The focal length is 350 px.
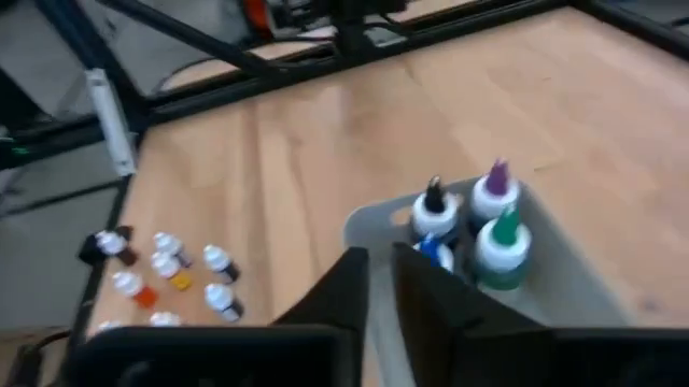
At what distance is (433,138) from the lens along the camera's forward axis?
1.379 feet

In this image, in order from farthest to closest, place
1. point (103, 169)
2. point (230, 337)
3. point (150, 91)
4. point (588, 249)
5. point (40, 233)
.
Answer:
point (103, 169), point (40, 233), point (150, 91), point (588, 249), point (230, 337)

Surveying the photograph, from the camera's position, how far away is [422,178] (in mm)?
380

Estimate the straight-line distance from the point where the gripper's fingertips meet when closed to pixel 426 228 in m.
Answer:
0.130

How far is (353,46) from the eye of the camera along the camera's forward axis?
547 mm

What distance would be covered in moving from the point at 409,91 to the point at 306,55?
0.665 feet

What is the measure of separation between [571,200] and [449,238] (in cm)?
17.2

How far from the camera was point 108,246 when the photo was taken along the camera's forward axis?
35.0cm

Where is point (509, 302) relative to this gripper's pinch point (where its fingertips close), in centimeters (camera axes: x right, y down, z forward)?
(11.5, 6.5, 15.9)

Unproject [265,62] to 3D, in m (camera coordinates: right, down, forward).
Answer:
(-0.125, -0.203, 0.538)

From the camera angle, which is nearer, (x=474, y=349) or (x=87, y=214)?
(x=474, y=349)

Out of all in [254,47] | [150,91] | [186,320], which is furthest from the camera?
[254,47]

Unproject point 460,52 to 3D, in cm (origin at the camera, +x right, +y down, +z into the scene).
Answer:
(17.5, -21.8, 53.5)

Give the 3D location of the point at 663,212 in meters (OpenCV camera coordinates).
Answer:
(0.277, 0.016, 0.303)

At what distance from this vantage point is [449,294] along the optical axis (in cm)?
7.1

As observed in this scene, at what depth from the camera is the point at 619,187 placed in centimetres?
32.7

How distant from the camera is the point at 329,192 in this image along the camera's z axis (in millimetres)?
391

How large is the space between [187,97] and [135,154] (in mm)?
133

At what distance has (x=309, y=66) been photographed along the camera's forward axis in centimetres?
55.3

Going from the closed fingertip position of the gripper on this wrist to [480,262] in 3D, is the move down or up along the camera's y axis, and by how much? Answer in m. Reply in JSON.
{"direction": "down", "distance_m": 0.024}

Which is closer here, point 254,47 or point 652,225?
point 652,225

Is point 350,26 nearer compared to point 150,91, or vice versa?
point 350,26

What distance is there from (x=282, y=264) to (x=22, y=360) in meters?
0.219

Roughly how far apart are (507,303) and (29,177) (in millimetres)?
2670

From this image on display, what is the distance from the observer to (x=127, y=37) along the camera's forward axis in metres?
2.803

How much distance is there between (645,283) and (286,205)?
0.326 metres

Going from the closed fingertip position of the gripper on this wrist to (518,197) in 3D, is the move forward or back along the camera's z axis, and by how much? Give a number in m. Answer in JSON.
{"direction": "forward", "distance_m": 0.119}
